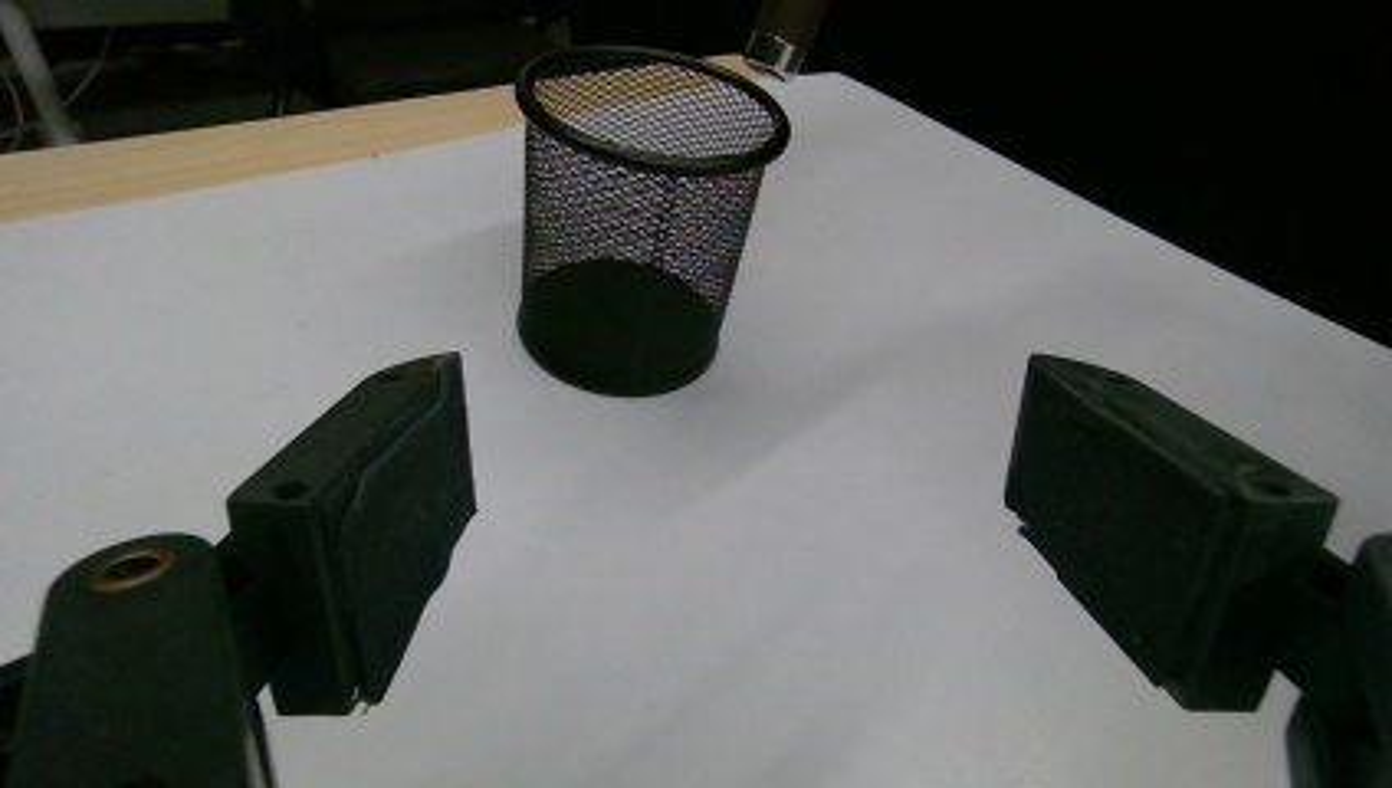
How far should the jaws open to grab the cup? 76 millimetres
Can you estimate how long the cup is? 126 millimetres
